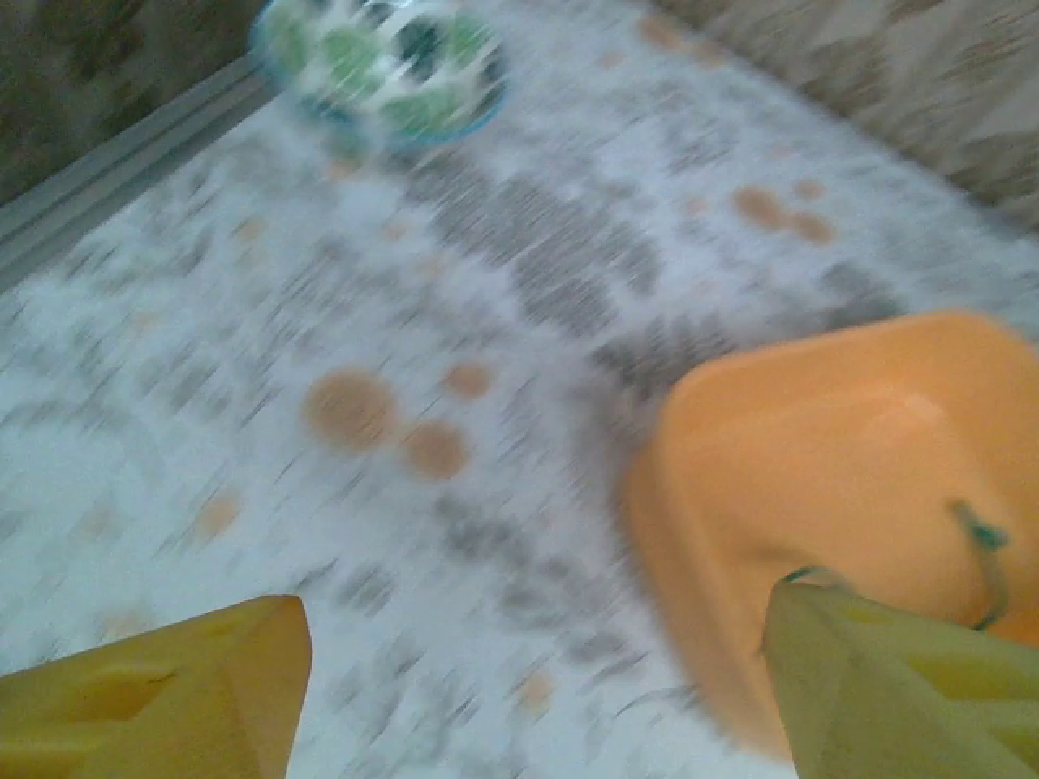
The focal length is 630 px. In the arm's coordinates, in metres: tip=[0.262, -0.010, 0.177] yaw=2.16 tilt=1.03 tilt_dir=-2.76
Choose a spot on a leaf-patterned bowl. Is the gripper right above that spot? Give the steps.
Leaf-patterned bowl: pixel (406, 73)
Going straight down, the gripper lands at: (398, 709)
Error right in the image ≈ -0.029 m
Error up in the image ≈ 0.322 m
Image right, in the arm's axes = (cos(yaw), sin(yaw)) = (cos(2.16), sin(2.16)) = (-0.556, 0.831)
Image up, in the arm's axes = (-sin(yaw), cos(yaw)) = (-0.831, -0.556)
Move = error right · image right + error up · image up = -0.029 · (-0.556, 0.831) + 0.322 · (-0.831, -0.556) = (-0.251, -0.203) m
Target = tip + move = (0.262, -0.010) + (-0.251, -0.203) = (0.011, -0.213) m
Length of the move = √((-0.251)² + (-0.203)²) = 0.323 m
Lined up (within 0.02 m)? 0.323 ≥ 0.02, so no
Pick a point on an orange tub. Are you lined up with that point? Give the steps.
Orange tub: pixel (828, 450)
Going straight down, the gripper lands at: (398, 709)
Error right in the image ≈ 0.213 m
Error up in the image ≈ 0.125 m
Image right, in the arm's axes = (cos(yaw), sin(yaw)) = (cos(2.16), sin(2.16)) = (-0.556, 0.831)
Image up, in the arm's axes = (-sin(yaw), cos(yaw)) = (-0.831, -0.556)
Move = error right · image right + error up · image up = 0.213 · (-0.556, 0.831) + 0.125 · (-0.831, -0.556) = (-0.222, 0.108) m
Target = tip + move = (0.262, -0.010) + (-0.222, 0.108) = (0.040, 0.098) m
Length of the move = √((-0.222)² + 0.108²) = 0.247 m
Lined up (within 0.02 m)? 0.247 ≥ 0.02, so no
